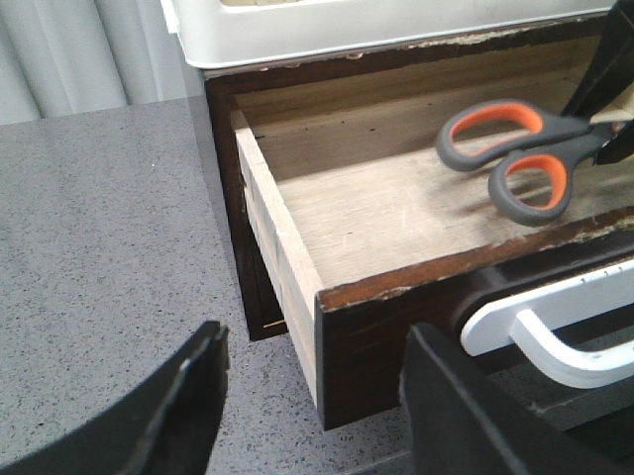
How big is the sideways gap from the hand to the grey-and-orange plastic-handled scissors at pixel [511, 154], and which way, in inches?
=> For the grey-and-orange plastic-handled scissors at pixel [511, 154]: 4.4 inches to the right.
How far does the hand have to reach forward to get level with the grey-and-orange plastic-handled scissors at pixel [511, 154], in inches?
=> 6.7 inches more.
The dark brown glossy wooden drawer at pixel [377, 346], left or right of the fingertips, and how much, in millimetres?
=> My estimate is 22 millimetres to the right.
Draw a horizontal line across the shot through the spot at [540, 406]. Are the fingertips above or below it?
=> The fingertips appear above the spot at [540, 406] in the shot.
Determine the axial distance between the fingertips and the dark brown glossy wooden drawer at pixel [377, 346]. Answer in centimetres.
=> The dark brown glossy wooden drawer at pixel [377, 346]: 4.9 centimetres.
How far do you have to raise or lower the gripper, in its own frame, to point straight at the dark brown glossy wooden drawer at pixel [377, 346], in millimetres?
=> The gripper's vertical error to the dark brown glossy wooden drawer at pixel [377, 346], expressed in its own frame, is 32 millimetres down.
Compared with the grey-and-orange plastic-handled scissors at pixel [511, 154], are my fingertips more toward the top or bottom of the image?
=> The fingertips are closer to the bottom edge than the grey-and-orange plastic-handled scissors at pixel [511, 154].
